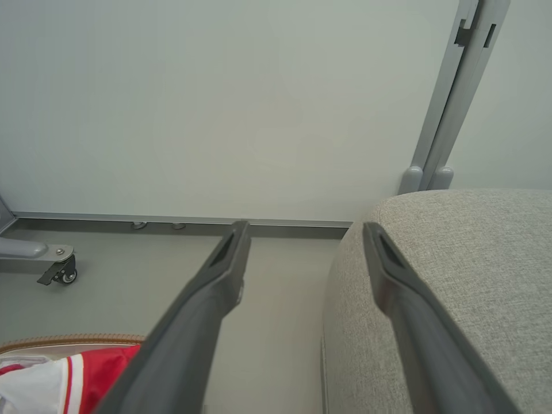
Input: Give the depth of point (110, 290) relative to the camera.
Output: 62.5 cm
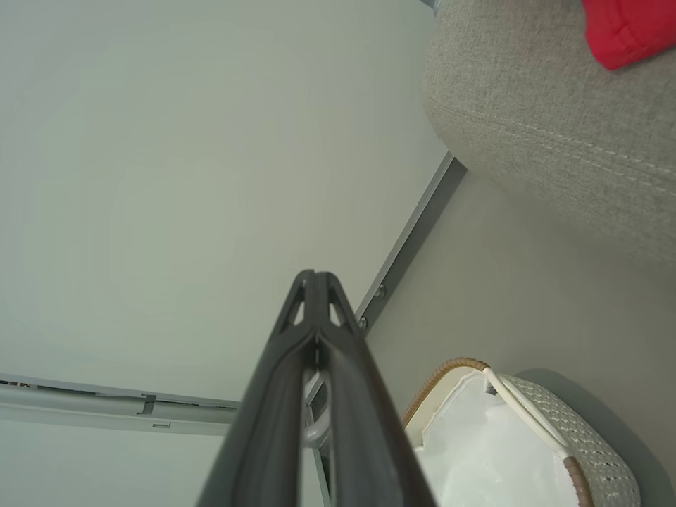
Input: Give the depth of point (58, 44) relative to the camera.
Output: 43.2 cm
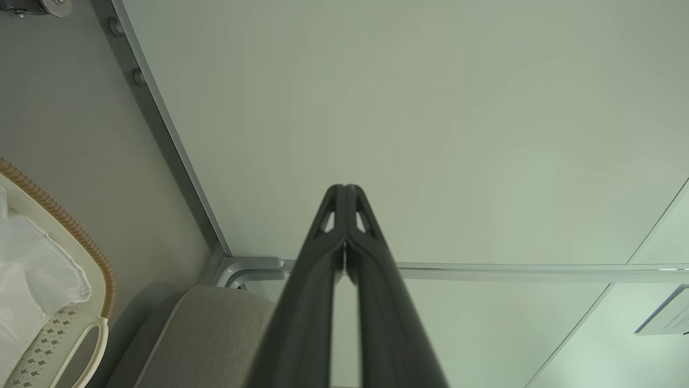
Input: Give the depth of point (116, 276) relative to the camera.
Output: 58.4 cm
